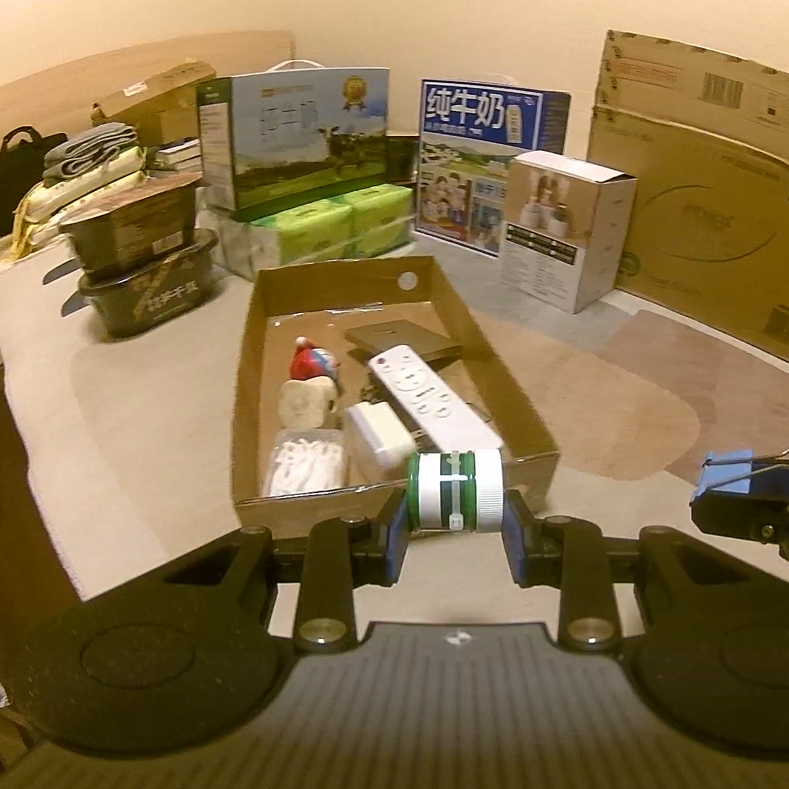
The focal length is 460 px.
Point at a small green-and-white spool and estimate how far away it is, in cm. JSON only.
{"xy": [454, 490], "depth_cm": 13.6}
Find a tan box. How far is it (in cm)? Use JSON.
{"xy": [566, 208], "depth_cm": 51.1}
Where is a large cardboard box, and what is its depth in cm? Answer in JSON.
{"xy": [737, 236], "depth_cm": 50.8}
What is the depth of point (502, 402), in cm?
38.0
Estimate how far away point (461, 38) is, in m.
1.127
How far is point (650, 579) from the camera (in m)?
0.080
